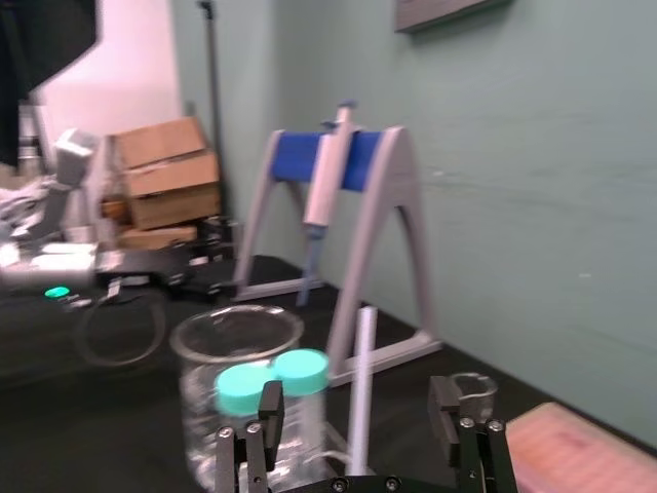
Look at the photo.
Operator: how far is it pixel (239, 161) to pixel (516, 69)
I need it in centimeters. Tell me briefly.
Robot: I get 129.5 cm.
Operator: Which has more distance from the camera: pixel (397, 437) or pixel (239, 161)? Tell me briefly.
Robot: That's pixel (239, 161).
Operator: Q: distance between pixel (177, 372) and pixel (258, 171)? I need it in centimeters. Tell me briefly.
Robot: 124.5 cm
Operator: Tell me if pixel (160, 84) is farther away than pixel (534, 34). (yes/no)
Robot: yes
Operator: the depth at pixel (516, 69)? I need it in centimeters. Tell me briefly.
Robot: It's 67.5 cm away.
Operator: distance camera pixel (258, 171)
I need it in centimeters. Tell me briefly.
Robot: Estimated at 161.0 cm.
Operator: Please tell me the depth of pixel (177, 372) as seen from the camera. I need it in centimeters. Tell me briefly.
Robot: Somewhere near 46.0 cm.
